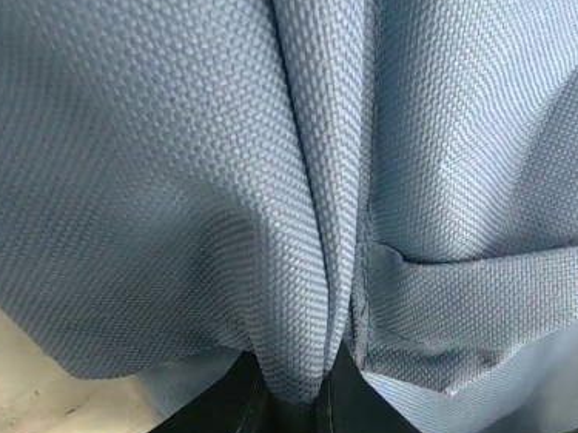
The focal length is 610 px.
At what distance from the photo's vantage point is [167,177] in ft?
0.30

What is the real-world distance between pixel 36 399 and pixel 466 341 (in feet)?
0.41

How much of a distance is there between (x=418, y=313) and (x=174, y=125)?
0.257 feet

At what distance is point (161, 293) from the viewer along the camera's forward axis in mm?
115

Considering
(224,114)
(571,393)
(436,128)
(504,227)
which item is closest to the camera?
(224,114)

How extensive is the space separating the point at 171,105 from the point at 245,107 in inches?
0.40

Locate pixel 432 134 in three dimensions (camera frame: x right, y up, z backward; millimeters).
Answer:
(26, 15, -109)

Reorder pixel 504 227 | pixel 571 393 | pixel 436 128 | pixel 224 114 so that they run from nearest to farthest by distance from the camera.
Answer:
pixel 224 114 → pixel 436 128 → pixel 504 227 → pixel 571 393

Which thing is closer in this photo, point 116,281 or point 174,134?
point 174,134

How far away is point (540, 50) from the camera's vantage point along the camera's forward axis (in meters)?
0.12

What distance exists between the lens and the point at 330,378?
0.11m

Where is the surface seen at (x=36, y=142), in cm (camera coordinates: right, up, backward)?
(-3.8, 1.1, -9.5)

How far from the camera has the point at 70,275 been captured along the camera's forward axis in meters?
0.11

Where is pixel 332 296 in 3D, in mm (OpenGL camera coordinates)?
(8, -14, -108)

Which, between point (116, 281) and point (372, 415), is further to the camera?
point (116, 281)

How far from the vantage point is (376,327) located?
0.15 m

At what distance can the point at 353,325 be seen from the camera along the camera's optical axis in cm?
14.1

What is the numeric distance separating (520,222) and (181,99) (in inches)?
3.59

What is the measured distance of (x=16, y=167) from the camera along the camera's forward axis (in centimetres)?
9.9

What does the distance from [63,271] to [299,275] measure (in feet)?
0.15

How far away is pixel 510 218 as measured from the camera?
0.455 ft

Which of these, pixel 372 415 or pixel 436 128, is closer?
pixel 372 415

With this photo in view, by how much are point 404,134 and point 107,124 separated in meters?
0.05
